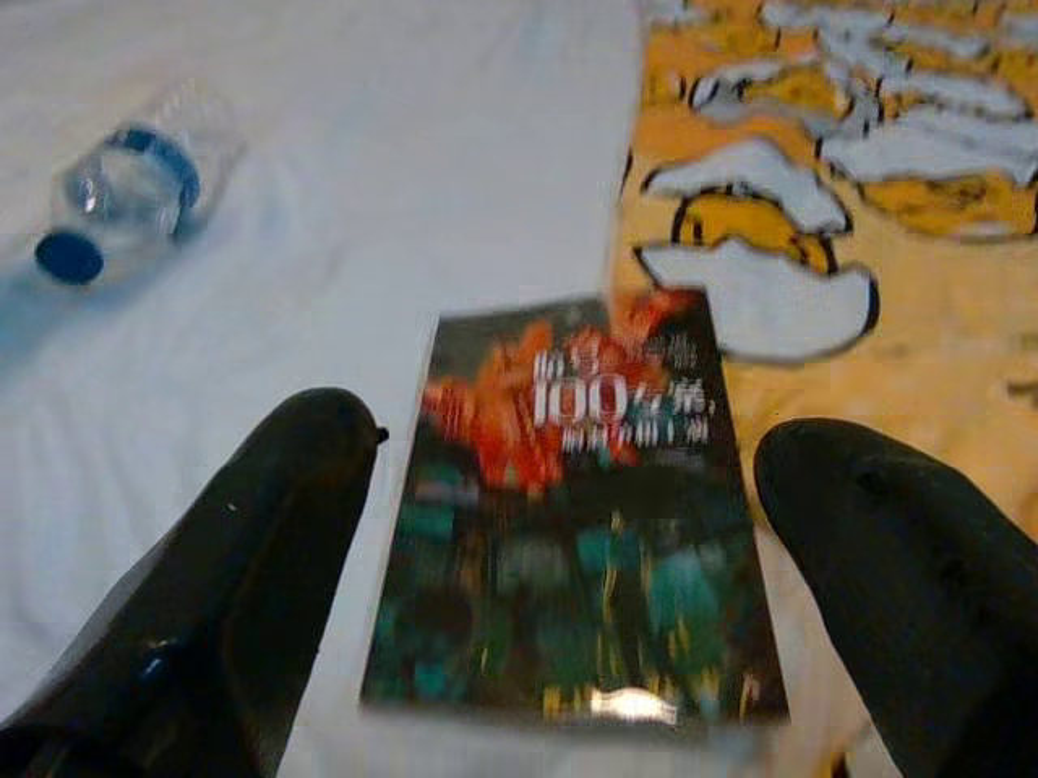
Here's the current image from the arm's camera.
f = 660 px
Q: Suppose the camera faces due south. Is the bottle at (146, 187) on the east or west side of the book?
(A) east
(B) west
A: (A)
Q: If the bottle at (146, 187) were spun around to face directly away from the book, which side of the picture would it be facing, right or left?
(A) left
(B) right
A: (A)
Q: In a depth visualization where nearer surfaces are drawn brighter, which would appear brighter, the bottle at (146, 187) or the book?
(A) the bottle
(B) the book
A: (B)
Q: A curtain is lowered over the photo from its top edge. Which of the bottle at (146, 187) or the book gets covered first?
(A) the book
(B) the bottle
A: (B)
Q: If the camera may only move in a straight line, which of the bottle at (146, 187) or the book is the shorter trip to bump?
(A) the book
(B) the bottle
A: (A)
